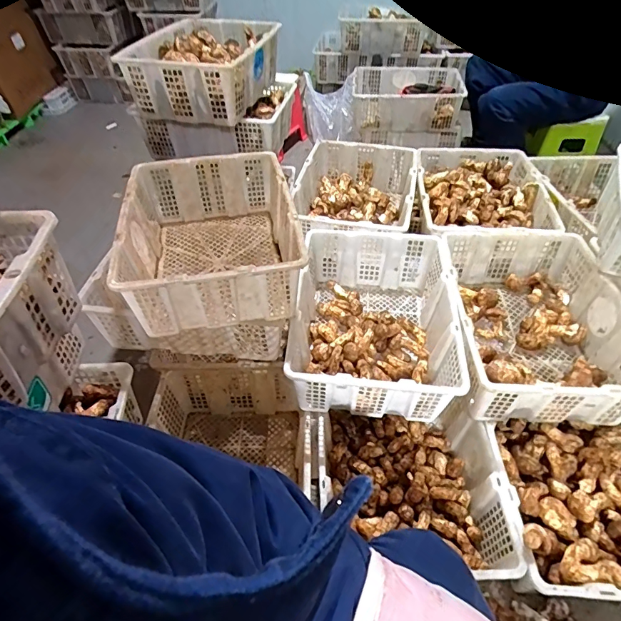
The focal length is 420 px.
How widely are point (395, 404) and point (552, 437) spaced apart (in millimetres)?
371

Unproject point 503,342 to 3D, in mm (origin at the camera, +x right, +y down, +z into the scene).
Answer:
(480, 81, 1037)

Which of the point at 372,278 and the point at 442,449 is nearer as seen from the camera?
the point at 442,449

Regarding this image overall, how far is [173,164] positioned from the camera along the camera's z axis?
1.063 m

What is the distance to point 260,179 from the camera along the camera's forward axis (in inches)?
44.39

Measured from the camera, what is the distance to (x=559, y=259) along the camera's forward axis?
1.128 metres

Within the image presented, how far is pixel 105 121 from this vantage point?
228.6 centimetres

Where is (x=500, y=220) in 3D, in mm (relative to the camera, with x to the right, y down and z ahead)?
(573, -271, 1259)

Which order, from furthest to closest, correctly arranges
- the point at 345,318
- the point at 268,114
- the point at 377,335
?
the point at 268,114 → the point at 345,318 → the point at 377,335

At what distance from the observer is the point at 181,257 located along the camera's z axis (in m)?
1.057

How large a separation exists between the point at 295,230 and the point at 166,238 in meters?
0.436

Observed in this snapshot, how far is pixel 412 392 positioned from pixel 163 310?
51.5 cm

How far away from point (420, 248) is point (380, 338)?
28.9 centimetres

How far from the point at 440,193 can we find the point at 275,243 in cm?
59.6

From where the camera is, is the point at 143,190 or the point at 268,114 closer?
the point at 143,190

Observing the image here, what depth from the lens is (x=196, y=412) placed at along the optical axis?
3.609 ft

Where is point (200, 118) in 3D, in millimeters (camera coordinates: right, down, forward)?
(-319, -557, 1207)

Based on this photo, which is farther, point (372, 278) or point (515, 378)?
point (372, 278)

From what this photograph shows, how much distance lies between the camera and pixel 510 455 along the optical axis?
34.60 inches

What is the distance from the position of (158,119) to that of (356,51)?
60.42 inches

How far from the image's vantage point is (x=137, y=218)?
946 millimetres

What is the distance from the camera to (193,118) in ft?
4.088

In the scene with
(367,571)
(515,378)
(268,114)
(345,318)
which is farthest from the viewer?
(268,114)
